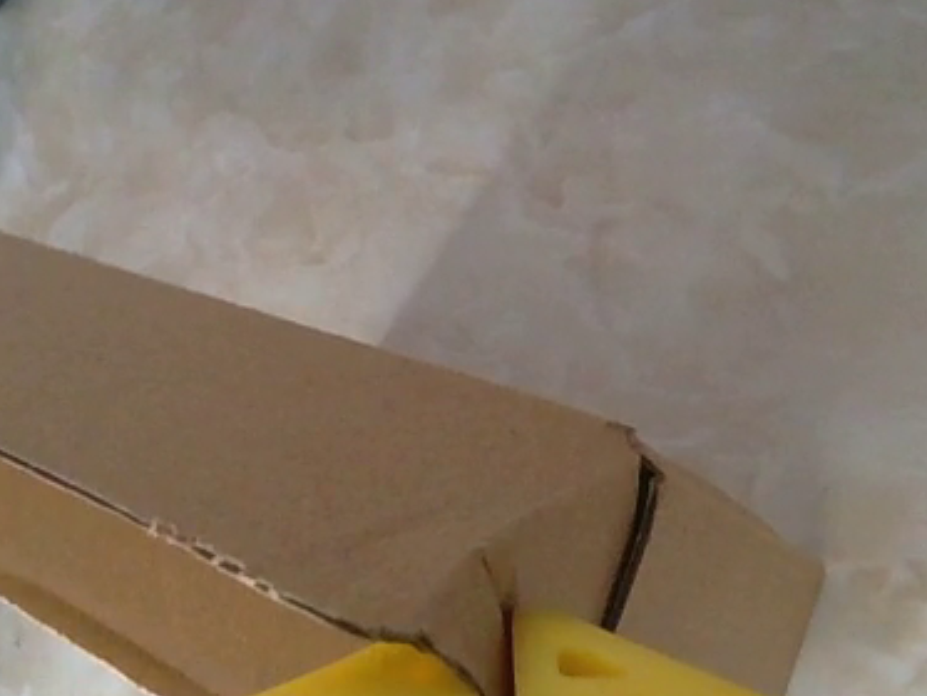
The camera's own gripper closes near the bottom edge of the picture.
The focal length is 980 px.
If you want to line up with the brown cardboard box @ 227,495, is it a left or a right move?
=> left
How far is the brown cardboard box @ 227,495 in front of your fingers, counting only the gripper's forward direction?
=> approximately 1.0 cm
